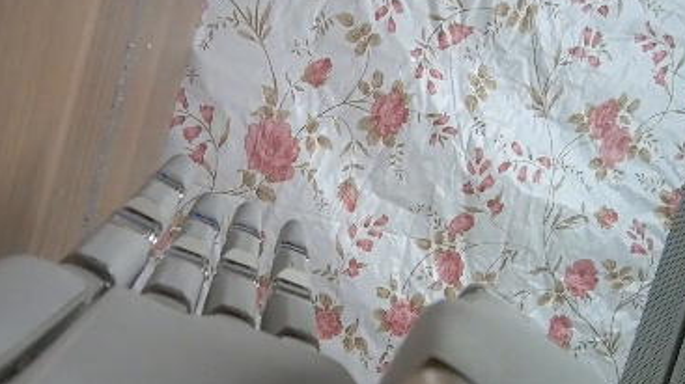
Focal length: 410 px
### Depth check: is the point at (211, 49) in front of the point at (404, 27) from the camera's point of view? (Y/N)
Y

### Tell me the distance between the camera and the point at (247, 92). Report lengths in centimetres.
56.2 centimetres

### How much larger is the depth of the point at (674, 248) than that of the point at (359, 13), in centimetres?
79.2 centimetres

